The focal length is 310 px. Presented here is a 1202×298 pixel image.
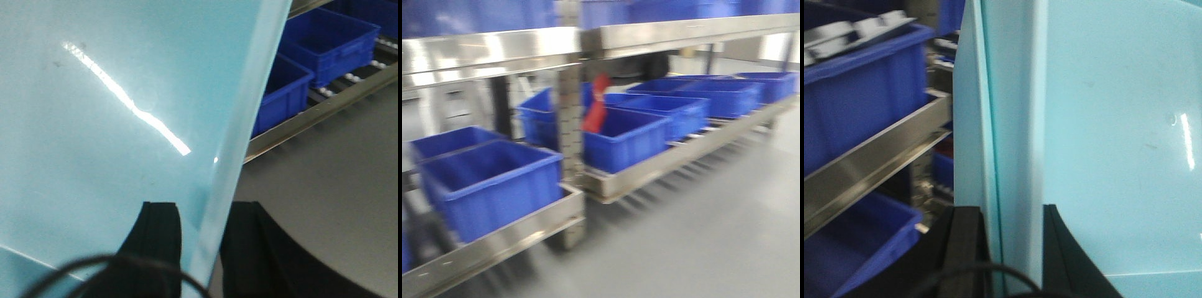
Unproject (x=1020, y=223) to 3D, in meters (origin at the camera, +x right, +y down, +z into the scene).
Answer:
(0.008, 0.028, 0.099)

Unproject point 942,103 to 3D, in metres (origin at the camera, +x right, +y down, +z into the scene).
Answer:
(-0.114, -0.070, 0.661)

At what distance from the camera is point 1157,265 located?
8.80 inches

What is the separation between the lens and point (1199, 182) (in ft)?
0.786

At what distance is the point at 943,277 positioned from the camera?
74mm

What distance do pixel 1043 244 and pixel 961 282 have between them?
1.02 inches

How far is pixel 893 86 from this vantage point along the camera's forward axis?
543 millimetres

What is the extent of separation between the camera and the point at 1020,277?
10.0cm

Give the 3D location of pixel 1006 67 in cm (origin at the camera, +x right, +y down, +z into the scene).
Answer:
(0.4, -2.7, 12.0)

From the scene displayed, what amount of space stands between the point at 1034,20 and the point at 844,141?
464 millimetres

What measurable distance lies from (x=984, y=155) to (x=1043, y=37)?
0.050 metres

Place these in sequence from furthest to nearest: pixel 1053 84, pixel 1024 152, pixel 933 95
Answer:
1. pixel 933 95
2. pixel 1053 84
3. pixel 1024 152

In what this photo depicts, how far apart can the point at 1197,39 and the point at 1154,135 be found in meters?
0.093

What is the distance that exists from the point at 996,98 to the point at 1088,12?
0.426 feet

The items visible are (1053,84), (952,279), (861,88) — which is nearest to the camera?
(952,279)

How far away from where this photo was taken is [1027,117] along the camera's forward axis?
105 millimetres

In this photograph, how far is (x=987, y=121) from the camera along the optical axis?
13.0cm

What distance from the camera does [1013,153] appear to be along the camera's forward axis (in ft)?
0.364

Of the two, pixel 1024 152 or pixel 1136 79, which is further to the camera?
pixel 1136 79

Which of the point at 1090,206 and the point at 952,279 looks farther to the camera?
the point at 1090,206

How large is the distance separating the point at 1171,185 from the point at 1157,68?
8.9 cm

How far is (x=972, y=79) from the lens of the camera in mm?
155

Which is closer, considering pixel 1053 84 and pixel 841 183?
pixel 1053 84
